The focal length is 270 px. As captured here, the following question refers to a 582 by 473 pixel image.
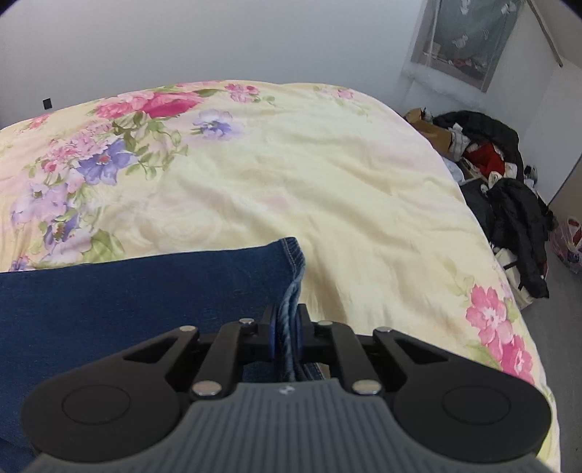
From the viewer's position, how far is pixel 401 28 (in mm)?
1196

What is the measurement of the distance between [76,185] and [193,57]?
134.2 centimetres

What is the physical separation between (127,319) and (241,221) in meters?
0.160

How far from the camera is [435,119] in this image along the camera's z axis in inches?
65.06

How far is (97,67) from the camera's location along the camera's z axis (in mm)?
1070

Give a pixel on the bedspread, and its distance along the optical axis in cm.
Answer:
[327, 181], 34.6 cm

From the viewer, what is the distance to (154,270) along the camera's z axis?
0.693 ft

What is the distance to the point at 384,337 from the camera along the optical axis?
8.3 cm

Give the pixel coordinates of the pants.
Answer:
[291,306]

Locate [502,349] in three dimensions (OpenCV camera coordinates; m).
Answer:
(0.225, 0.111, 0.204)

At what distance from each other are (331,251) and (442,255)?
13.6 cm

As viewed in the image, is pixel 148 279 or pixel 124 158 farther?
pixel 124 158

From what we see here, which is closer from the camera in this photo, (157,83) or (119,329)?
(119,329)

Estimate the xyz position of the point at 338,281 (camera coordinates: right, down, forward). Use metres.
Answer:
(0.047, 0.036, 0.258)

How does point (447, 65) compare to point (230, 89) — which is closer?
point (230, 89)

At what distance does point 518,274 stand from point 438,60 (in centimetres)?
149.1

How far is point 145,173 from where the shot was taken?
0.330m

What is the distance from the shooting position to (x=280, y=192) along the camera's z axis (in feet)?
1.069

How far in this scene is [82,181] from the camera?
311 mm
